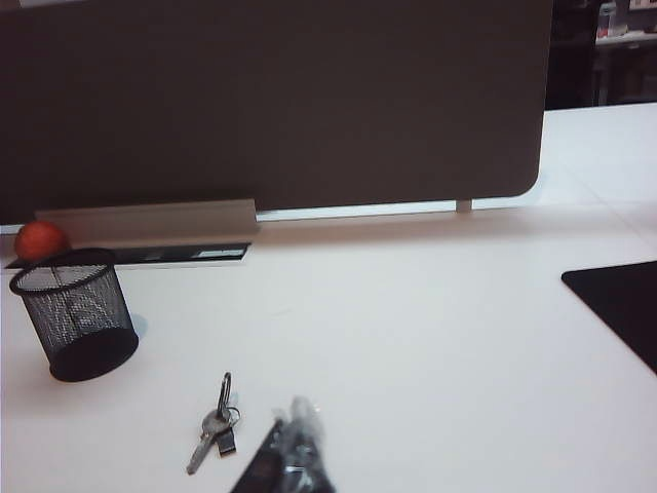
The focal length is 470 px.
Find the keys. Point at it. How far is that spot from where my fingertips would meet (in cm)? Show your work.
Where the fingertips would meet: pixel (290, 426), depth ≈ 9.6 cm
Keys: pixel (215, 421), depth ≈ 37.1 cm
Forward = object depth - fingertip depth = 37.1 - 9.6 = 27.5 cm
Right of the fingertips ≈ -8.5 cm
Down from the fingertips ≈ 10.2 cm
Straight-line distance = sqrt(forward^2 + right^2 + down^2) = sqrt(27.5^2 + (-8.5)^2 + 10.2^2) = 30.5 cm
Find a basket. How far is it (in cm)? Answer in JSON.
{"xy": [77, 313], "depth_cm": 42.7}
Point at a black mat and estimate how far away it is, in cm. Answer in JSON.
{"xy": [617, 302], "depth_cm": 46.9}
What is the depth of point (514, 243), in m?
0.614
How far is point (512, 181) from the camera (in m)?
0.685
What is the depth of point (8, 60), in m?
0.678
